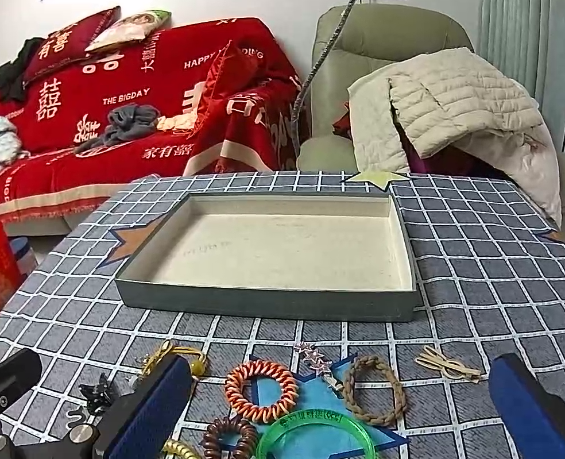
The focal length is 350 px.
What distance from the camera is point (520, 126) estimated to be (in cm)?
72.3

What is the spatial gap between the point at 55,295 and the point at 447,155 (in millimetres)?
828

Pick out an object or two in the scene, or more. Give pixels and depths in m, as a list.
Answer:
- tray (268, 299): 0.302 m

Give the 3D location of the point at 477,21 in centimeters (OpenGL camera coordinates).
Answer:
(103.1, 121.3, -151.9)

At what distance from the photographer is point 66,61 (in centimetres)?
164.8

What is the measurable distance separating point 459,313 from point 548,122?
50.20 inches

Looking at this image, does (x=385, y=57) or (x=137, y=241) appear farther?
(x=385, y=57)

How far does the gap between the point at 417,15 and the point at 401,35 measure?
15.2cm

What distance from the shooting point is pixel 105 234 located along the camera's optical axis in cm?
49.5

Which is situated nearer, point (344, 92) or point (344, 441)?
point (344, 441)

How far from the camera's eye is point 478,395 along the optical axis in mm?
212

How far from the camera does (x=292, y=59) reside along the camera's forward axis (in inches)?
70.56

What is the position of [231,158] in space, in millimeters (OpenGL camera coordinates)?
(-167, 224, -1108)

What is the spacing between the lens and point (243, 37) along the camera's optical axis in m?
1.583

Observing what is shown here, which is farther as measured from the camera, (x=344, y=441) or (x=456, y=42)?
(x=456, y=42)

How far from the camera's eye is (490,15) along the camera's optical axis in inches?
53.27

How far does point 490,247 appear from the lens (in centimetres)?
38.4

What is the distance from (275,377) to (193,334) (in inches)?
3.76
